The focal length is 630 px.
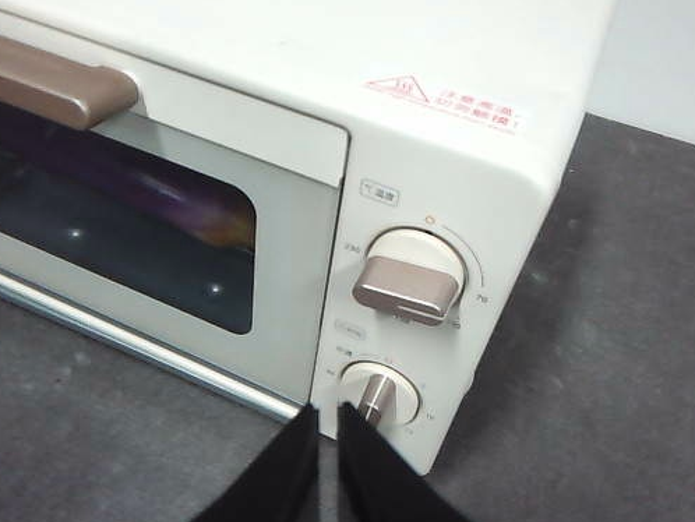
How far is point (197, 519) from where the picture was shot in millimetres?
78

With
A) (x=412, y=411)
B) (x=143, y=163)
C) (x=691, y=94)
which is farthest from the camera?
(x=691, y=94)

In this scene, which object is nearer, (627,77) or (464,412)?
(464,412)

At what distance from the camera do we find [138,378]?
34.9cm

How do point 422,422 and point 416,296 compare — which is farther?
point 422,422

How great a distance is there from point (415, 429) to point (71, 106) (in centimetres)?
18.7

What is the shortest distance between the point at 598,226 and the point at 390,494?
1.543 feet

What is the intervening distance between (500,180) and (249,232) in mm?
104

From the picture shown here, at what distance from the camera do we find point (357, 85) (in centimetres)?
20.3

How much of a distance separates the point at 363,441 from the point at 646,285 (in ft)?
1.39

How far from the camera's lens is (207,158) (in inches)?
9.03

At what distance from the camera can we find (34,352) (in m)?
0.35

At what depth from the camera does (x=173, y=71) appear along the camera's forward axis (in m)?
0.21

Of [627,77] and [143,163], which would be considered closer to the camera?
[143,163]

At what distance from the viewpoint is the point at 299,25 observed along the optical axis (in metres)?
0.23

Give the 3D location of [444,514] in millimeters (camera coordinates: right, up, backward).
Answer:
(12, -32, -80)

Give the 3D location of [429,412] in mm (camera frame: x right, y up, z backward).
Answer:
(34, -64, -266)

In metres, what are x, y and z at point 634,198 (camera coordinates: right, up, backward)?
(0.242, 0.052, -0.544)

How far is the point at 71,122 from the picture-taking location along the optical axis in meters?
0.21

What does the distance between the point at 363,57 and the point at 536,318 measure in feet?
0.87

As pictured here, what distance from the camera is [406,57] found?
221 mm

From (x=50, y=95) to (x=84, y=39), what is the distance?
0.083 feet

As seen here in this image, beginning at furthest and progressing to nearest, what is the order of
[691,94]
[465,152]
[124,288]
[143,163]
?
[691,94]
[124,288]
[143,163]
[465,152]
